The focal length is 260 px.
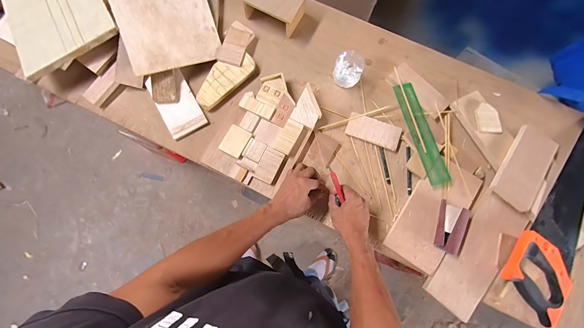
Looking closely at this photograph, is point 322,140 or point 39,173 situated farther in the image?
point 39,173

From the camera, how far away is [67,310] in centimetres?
26.3

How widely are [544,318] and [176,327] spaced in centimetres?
65.6

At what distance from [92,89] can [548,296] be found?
1.086 m

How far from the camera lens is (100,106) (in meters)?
0.620

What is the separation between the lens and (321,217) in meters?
0.592

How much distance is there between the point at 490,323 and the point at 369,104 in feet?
4.450

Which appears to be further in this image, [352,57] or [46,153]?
[46,153]

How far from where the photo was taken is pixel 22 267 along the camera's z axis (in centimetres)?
122.7

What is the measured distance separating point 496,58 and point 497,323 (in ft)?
3.985

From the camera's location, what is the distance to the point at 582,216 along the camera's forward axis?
574 mm

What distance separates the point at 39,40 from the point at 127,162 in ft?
2.879

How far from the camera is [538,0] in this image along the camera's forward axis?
72.9 cm

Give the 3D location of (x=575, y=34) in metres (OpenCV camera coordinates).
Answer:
(0.791, -0.362, 0.728)

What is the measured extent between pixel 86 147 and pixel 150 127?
1039mm

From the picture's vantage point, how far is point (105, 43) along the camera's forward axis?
59.0 cm

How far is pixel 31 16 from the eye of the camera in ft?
1.998

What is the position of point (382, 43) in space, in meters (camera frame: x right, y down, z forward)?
(0.234, -0.313, 0.676)

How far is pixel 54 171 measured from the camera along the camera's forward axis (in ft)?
4.314

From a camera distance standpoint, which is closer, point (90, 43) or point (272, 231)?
point (90, 43)

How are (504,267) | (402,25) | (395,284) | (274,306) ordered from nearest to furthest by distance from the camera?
(274,306)
(504,267)
(402,25)
(395,284)

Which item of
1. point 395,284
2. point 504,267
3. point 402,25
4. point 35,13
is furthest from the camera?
point 395,284

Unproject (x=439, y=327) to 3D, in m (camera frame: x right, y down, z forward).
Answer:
(0.713, 0.791, 1.265)
